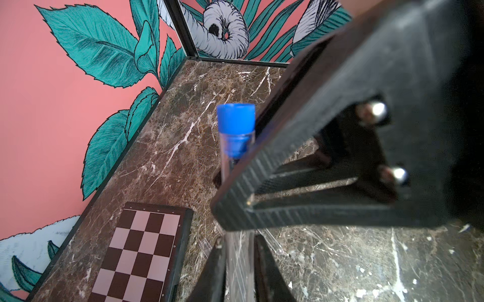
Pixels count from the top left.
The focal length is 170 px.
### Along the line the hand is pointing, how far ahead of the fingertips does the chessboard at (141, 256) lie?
5 in

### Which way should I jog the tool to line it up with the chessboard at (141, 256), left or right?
left

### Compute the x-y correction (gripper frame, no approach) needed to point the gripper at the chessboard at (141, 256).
7 in to the left, 8 in down

